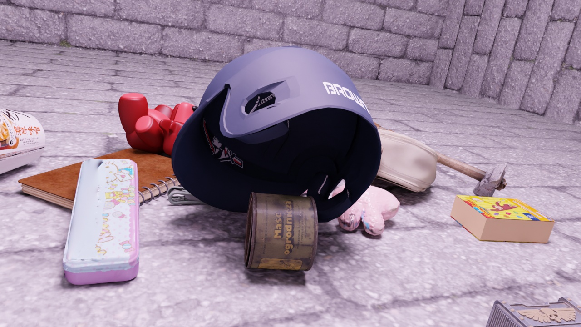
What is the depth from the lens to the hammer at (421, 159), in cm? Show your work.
Edge pixels: (377, 128), (487, 173)
Actual size across the line of sight ≈ 24.4 cm
Apparent size = √((487 − 377)² + (173 − 128)²) = 119 px
Focal length ≈ 420 px
Distance = focal length × actual size / apparent size = 420 × 24.4 / 119 = 86.1 cm
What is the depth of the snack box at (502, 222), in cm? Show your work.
Edge pixels: (451, 216), (554, 222)
Actual size across the line of sight ≈ 17.5 cm
Apparent size = √((554 − 451)² + (222 − 216)²) = 103 px
Distance = focal length × actual size / apparent size = 420 × 17.5 / 103 = 71.4 cm
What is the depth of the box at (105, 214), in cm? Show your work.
Edge pixels: (100, 159), (100, 283)
Actual size across the line of sight ≈ 15.0 cm
Apparent size = 283 − 159 = 124 px
Distance = focal length × actual size / apparent size = 420 × 15.0 / 124 = 50.8 cm
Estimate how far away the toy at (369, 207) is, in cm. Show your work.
Edge pixels: (330, 196), (394, 196)
Actual size across the line of sight ≈ 9.9 cm
Apparent size = 394 − 330 = 64 px
Distance = focal length × actual size / apparent size = 420 × 9.9 / 64 = 65.0 cm
